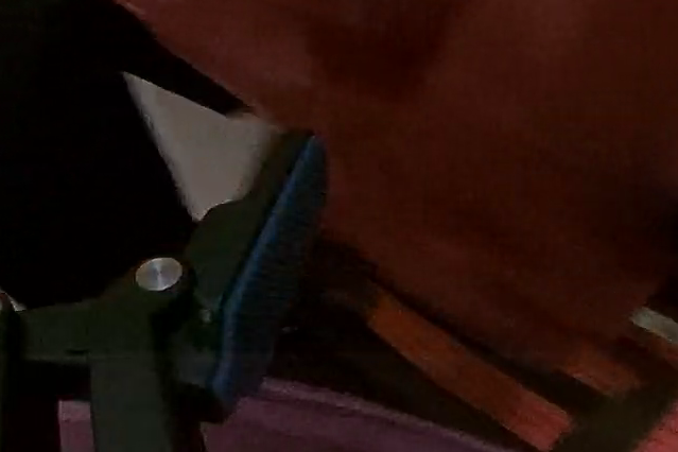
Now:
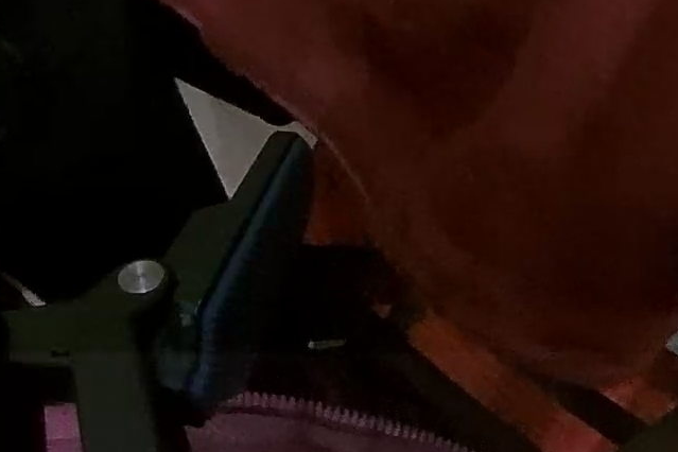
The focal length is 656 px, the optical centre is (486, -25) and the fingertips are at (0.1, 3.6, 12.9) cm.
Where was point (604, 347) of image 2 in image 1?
[566, 325]
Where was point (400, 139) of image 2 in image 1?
[354, 123]
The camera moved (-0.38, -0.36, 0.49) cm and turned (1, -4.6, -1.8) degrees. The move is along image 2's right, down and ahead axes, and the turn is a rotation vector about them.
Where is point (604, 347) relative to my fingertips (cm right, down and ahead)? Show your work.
In image 1: (566, 325)
Lens distortion: too large to triangulate
Estimated depth ≈ 11.4 cm
Right of the camera ≈ 2.3 cm
Down from the camera ≈ 7.4 cm
Offset = (right, down, depth) - fingertips = (2.3, 7.4, 11.4) - (0.1, 3.6, 12.9) = (2.2, 3.8, -1.5) cm
If I closed now, would that point be between the fingertips? no
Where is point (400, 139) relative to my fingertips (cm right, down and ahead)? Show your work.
In image 1: (354, 123)
Lens distortion: small
Corrected for the turn = (354, 123) rotated by (-1, 4.6, 1.8) degrees = (403, 130)
Parallax in y = 130 - 139 = -9 px, too small to triangulate
Estimated depth ≈ 14.9 cm
Right of the camera = (x - centre x) × depth / focal length = (400 - 486) × 14.9 / 656 = -2.0 cm
Down from the camera = (y - centre y) × depth / focal length = (139 - (-25)) × 14.9 / 656 = 3.7 cm
Offset = (right, down, depth) - fingertips = (-2.0, 3.7, 14.9) - (0.1, 3.6, 12.9) = (-2.1, 0.1, 2.0) cm
If I closed now, would that point be between the fingertips? no
